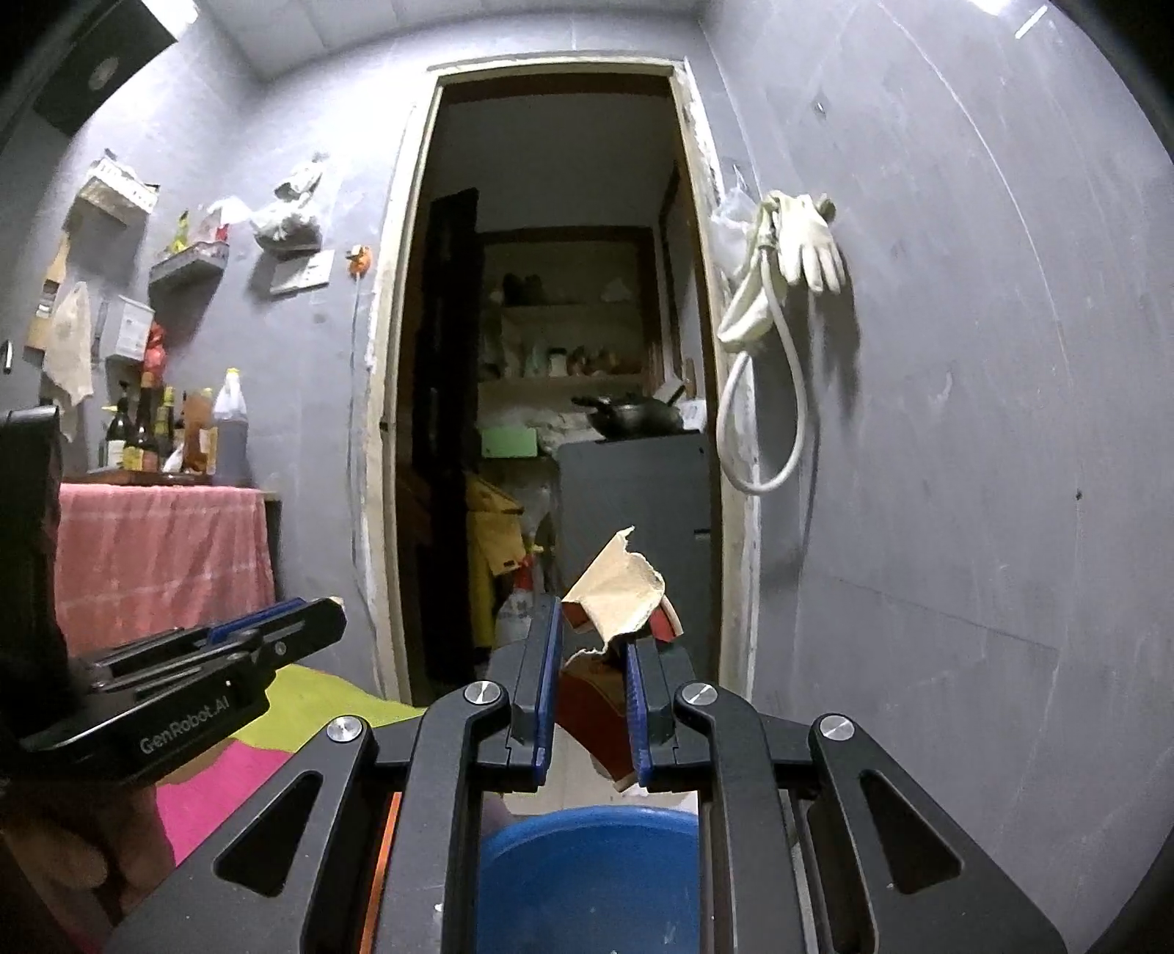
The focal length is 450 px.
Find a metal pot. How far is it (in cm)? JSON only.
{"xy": [633, 415], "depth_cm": 139.0}
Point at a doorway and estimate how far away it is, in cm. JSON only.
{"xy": [544, 263], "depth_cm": 211.2}
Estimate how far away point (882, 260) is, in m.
0.47
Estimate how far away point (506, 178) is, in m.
1.61
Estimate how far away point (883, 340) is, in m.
0.50
